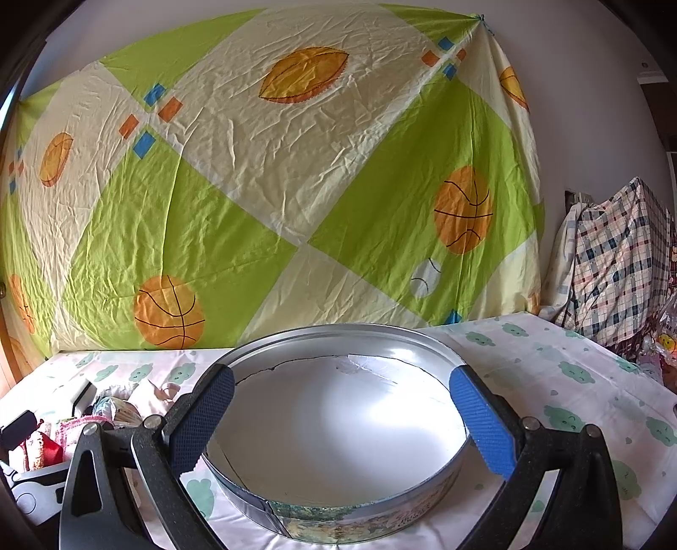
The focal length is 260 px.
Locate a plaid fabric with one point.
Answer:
[614,271]

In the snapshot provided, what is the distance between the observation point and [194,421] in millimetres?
76

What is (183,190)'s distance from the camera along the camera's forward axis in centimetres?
32.1

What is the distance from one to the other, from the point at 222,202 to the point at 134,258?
0.186 m

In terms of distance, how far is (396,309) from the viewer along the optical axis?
17.92 inches

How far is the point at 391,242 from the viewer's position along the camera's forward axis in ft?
1.407

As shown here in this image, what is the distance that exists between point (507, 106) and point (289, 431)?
68.6 centimetres

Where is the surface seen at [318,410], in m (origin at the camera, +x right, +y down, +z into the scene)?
(-0.025, 0.130, 0.263)

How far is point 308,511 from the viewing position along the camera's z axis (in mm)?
97

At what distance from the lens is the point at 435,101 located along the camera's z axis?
1.150 ft

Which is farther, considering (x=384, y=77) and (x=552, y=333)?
(x=552, y=333)

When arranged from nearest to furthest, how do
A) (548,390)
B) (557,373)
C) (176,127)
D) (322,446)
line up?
1. (322,446)
2. (548,390)
3. (557,373)
4. (176,127)

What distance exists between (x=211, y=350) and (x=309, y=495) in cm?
33.6

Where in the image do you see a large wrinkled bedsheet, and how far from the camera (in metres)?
(271, 203), 0.358 metres

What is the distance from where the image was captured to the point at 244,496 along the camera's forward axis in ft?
0.352

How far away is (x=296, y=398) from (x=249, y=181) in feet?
0.994

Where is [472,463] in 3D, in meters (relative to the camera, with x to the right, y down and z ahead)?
(0.116, 0.154, 0.172)

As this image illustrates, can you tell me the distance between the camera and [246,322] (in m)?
0.420

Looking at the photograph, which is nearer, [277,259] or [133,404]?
[133,404]
